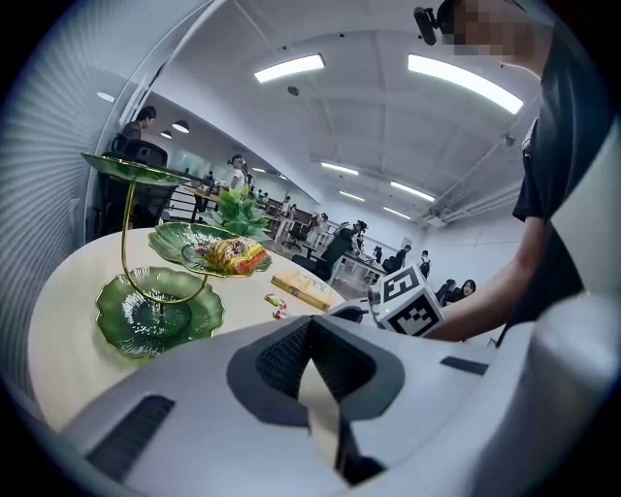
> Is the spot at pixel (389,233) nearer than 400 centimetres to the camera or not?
no
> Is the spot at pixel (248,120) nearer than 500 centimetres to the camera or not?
yes
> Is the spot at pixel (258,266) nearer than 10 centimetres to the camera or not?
no
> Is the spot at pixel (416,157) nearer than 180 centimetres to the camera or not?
no
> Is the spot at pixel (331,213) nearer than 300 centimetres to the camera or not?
no
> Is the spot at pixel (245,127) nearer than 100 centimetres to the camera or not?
no
